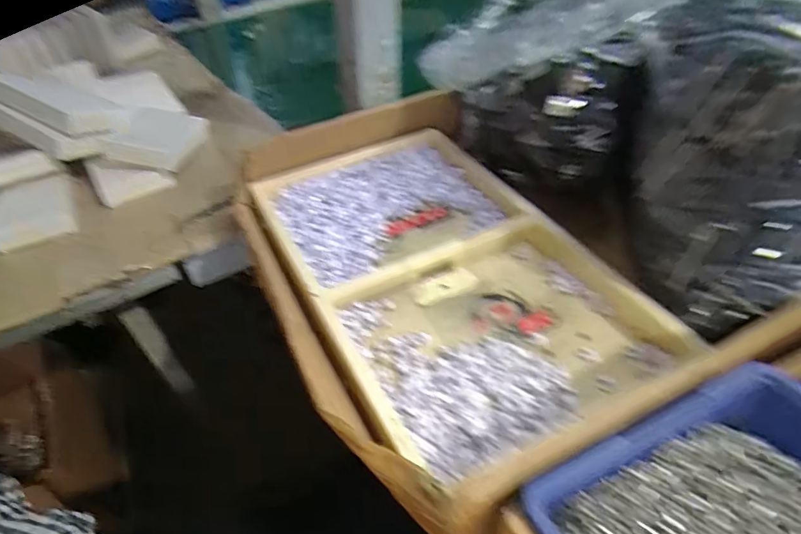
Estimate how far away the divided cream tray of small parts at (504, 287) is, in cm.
34.2
